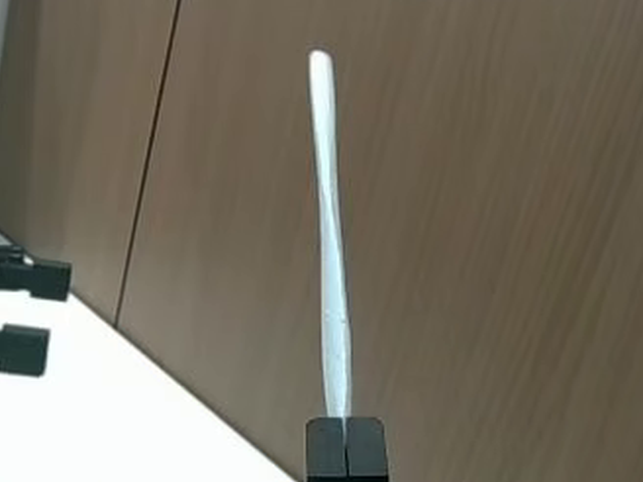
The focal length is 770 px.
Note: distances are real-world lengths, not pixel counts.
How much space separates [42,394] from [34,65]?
0.43 metres

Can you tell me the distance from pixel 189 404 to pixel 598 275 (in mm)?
369

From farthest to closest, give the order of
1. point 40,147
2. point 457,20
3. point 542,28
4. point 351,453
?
point 40,147, point 457,20, point 542,28, point 351,453

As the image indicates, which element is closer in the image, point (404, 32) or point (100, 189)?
point (404, 32)

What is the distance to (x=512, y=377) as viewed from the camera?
1.489 ft

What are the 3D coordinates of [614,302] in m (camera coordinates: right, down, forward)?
(0.155, 0.033, 0.411)

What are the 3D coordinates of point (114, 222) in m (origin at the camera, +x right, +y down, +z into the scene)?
(-0.204, -0.018, 0.755)

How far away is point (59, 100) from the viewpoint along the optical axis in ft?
2.72

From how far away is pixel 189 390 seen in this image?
26.58 inches

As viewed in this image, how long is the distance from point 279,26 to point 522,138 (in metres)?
0.23

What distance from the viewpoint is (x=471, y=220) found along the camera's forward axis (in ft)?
1.55

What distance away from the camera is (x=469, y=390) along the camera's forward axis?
1.557ft

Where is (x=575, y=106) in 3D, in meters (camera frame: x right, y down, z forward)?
(0.138, -0.073, 0.426)

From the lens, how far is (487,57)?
18.27 inches

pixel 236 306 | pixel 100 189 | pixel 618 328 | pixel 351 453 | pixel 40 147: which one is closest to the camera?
pixel 351 453

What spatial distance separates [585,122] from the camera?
1.386 ft

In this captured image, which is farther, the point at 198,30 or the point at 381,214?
the point at 198,30

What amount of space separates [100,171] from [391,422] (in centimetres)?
41.6

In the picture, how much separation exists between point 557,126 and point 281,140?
0.23 metres

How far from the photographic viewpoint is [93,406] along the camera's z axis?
0.60m

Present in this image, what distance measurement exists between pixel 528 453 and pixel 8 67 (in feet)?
2.48

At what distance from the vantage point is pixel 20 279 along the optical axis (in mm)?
360

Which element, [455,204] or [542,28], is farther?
[455,204]
